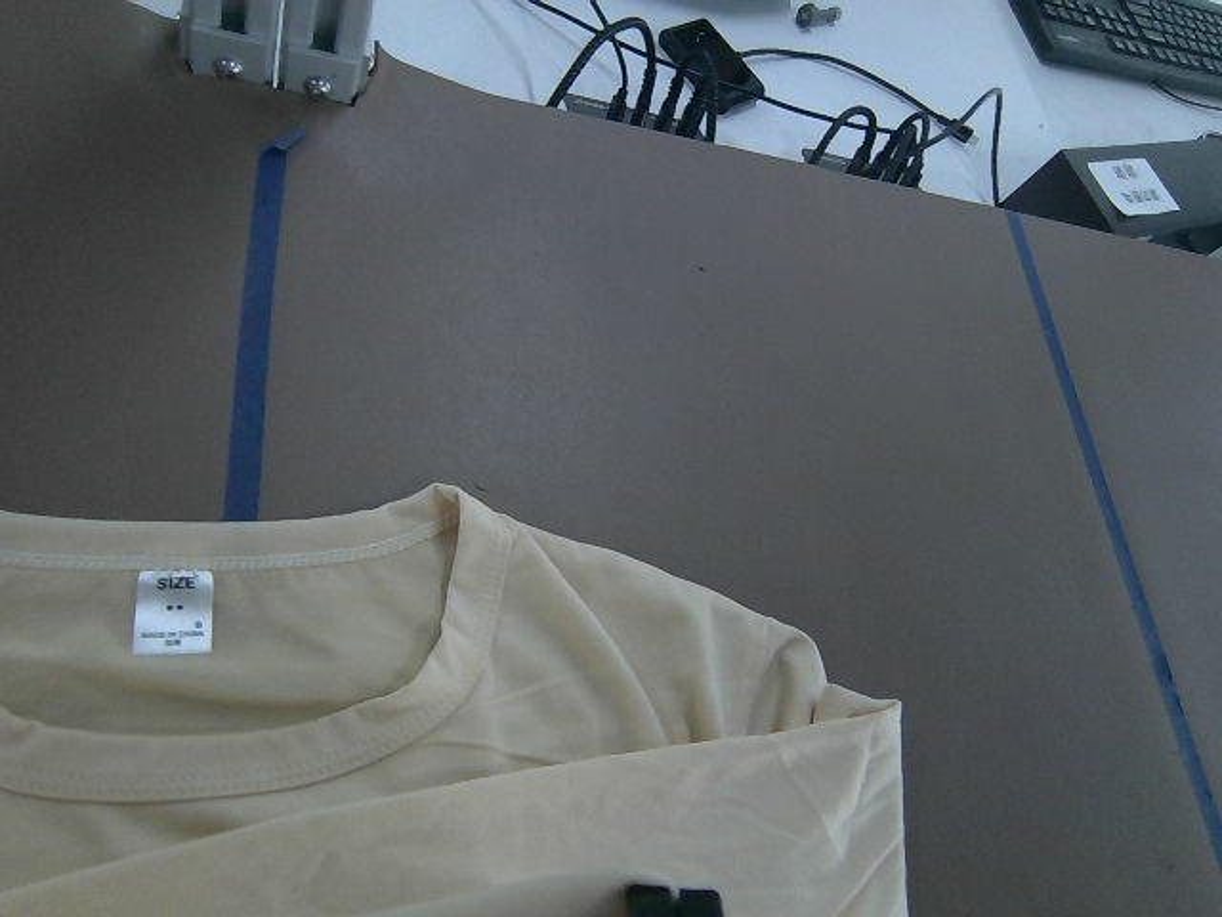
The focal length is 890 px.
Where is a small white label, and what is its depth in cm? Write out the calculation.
Position in the image: (172, 625)
Edges: (172, 570), (172, 654)
Span in pixels = 654 - 570 = 84 px
Actual span ≈ 2.5 cm
Distance from the camera = focal length · actual span / span in pixels = 890 · 2.5 / 84 = 26.5 cm
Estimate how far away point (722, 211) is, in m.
0.429
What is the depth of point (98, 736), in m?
0.241
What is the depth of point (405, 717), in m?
0.271
